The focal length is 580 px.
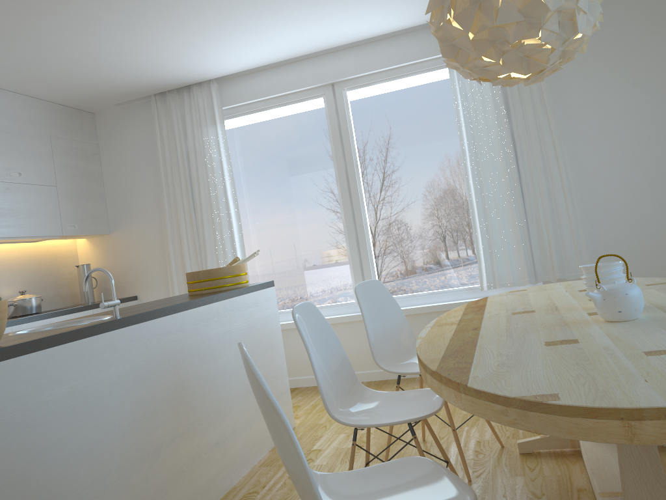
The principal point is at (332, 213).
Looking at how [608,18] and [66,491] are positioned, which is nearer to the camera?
[66,491]

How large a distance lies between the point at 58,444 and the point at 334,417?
0.92m

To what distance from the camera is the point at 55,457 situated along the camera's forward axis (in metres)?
1.86

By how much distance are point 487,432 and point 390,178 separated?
222 centimetres

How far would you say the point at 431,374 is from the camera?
5.17 feet

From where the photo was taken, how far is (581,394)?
3.77ft

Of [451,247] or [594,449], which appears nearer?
[594,449]

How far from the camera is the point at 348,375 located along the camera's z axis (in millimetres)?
2383

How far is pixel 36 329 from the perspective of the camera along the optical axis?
8.26 feet

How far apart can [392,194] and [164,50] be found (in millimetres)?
2061

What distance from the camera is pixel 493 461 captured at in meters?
2.69

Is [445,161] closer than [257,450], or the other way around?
[257,450]

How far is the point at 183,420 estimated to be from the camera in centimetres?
257

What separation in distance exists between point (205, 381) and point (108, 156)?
3.27m

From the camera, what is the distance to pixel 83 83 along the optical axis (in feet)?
15.1

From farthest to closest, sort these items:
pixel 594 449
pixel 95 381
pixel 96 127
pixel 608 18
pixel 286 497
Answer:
pixel 96 127
pixel 608 18
pixel 286 497
pixel 594 449
pixel 95 381

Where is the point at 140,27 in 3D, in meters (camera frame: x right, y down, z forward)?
(-1.25, -1.21, 3.73)

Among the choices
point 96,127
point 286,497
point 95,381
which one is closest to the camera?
point 95,381

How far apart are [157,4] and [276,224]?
2.12m

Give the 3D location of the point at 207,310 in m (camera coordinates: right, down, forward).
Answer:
(-0.64, 0.49, 2.92)

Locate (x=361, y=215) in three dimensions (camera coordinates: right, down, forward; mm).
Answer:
(238, 13, 4736)

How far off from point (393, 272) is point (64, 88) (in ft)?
9.99

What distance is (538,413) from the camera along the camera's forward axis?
3.78ft
